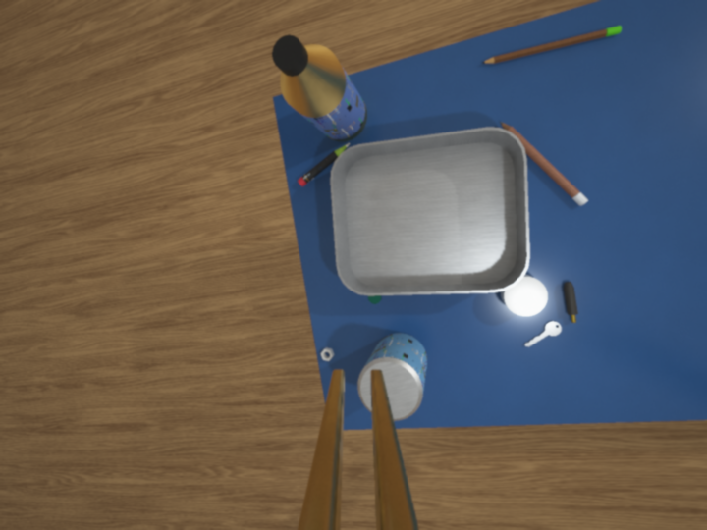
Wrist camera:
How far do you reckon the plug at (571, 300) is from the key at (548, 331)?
Approx. 4.7 cm
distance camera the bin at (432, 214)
Approx. 47.7 cm
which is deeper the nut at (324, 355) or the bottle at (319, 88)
The nut
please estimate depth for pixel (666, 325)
Approx. 42.5 cm
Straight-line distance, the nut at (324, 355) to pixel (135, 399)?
Approx. 172.6 cm
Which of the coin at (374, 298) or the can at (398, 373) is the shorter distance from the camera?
The can
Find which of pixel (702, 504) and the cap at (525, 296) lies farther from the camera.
Pixel (702, 504)
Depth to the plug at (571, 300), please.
Approx. 43.7 cm
